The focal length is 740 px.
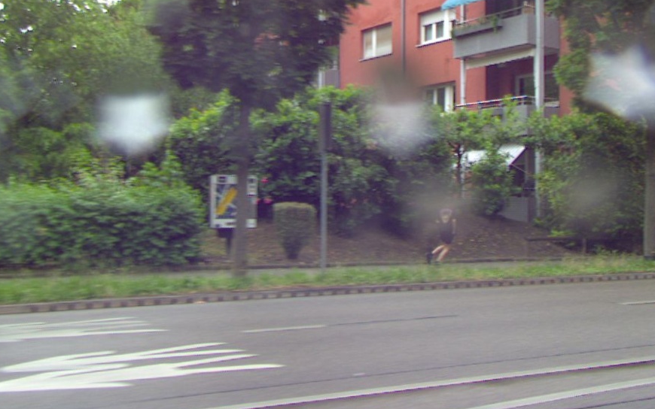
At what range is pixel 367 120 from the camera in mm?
18380

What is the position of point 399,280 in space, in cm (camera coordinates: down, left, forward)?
(127, -122, 1304)

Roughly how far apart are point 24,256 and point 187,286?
4252 millimetres

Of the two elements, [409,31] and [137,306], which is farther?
[409,31]

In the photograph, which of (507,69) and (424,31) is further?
(424,31)

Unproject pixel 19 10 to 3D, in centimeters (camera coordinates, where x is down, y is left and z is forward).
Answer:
(-645, 1064, 2468)

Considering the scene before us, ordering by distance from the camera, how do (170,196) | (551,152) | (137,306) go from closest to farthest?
1. (137,306)
2. (170,196)
3. (551,152)

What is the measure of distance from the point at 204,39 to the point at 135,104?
49.2 feet

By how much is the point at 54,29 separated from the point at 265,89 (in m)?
14.6

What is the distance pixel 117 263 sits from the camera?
11525mm

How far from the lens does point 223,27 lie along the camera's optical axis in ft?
40.3

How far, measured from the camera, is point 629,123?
17387 millimetres

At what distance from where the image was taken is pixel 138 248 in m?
14.0

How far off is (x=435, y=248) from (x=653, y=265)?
447cm

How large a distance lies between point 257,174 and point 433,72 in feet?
43.3

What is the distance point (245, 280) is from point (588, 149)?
35.2 feet

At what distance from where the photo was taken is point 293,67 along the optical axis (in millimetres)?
12006

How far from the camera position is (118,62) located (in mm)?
26556

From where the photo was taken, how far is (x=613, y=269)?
50.7 ft

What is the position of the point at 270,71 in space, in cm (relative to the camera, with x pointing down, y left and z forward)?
(-212, 96, 1220)

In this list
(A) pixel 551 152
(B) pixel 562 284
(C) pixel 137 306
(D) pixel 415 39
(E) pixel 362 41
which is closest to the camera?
(C) pixel 137 306

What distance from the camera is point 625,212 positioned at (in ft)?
65.1

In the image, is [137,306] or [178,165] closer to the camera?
[137,306]
